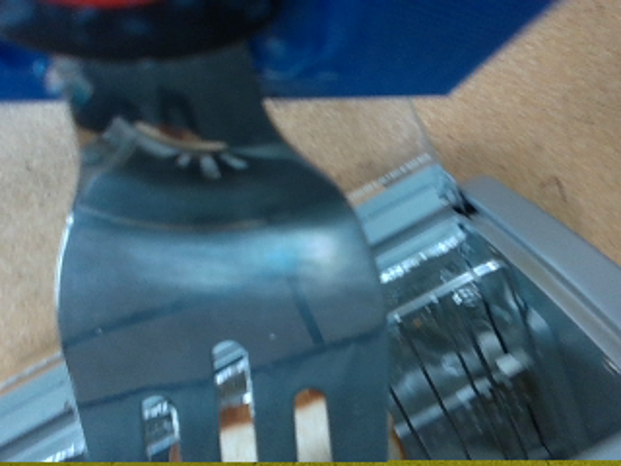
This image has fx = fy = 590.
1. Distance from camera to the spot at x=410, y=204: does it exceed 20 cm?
yes
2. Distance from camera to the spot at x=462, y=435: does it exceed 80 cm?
no
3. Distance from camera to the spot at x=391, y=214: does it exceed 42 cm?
no
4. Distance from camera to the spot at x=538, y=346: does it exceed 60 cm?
no
